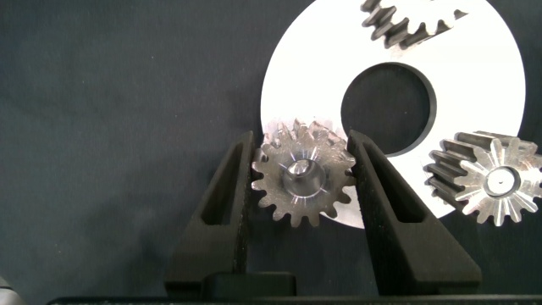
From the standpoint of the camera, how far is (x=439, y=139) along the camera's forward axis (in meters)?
0.147

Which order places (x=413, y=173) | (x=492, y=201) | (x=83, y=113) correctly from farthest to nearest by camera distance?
(x=83, y=113)
(x=413, y=173)
(x=492, y=201)

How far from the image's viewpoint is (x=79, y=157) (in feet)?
0.572

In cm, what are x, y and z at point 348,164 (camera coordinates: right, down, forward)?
(2.8, 0.4, 10.4)

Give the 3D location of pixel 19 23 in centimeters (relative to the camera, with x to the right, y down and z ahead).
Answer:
(-15.0, -7.6, 16.1)

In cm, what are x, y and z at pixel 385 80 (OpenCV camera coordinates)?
(6.0, -4.0, 14.9)

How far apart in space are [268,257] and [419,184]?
101mm

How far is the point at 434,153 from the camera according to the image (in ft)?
0.472

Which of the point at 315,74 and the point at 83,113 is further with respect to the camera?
the point at 83,113

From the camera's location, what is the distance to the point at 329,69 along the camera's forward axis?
0.144 m

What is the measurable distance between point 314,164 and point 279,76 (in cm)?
6.1

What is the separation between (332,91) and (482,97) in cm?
7.7

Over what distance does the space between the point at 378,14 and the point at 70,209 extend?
0.215m

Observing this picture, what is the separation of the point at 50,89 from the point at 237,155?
0.143 metres

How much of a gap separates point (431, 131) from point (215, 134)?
12.1 centimetres

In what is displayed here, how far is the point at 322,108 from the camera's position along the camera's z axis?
0.487 ft

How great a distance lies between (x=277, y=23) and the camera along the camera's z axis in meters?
0.149

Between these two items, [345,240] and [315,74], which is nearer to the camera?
[315,74]

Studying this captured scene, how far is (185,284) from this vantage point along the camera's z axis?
6.3 centimetres

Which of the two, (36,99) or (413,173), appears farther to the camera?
(36,99)

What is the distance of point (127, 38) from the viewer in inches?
6.22

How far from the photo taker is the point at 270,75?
147 mm

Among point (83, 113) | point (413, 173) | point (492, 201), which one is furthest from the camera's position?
point (83, 113)
